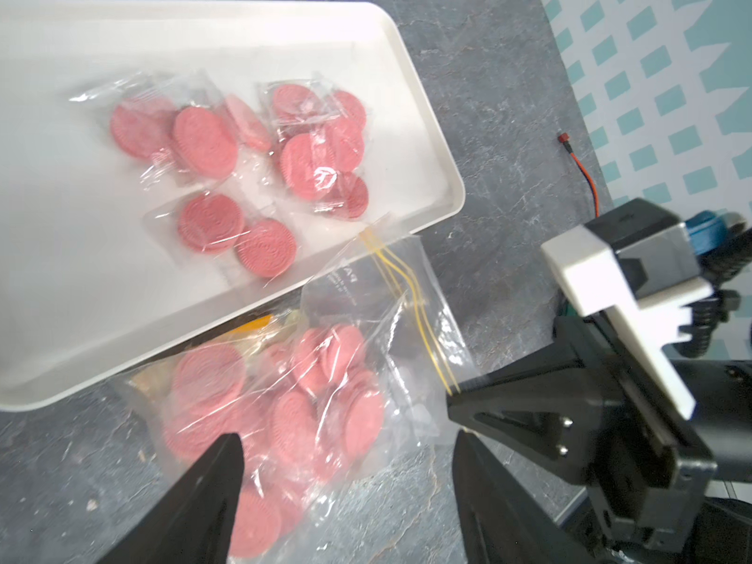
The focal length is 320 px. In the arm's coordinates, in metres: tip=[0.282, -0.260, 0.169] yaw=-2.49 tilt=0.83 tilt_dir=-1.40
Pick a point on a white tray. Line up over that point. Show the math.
White tray: pixel (56, 294)
Spot straight below the gripper: (258, 402)
Offset right in the image ≈ -0.120 m
Offset up in the image ≈ 0.062 m
Image right, in the arm's axes = (cos(yaw), sin(yaw)) = (cos(-2.49), sin(-2.49)) = (-0.795, -0.606)
Image up, in the arm's axes = (-sin(yaw), cos(yaw)) = (0.606, -0.795)
Move = offset right * image right + offset up * image up = -0.120 * (-0.795, -0.606) + 0.062 * (0.606, -0.795) = (0.133, 0.023) m
New position = tip + move = (0.282, -0.260) + (0.133, 0.023) = (0.415, -0.237) m
Distance to move = sqrt(0.133^2 + 0.023^2) = 0.135 m
Lined up before moving (within 0.02 m)? 0.135 >= 0.02, so no
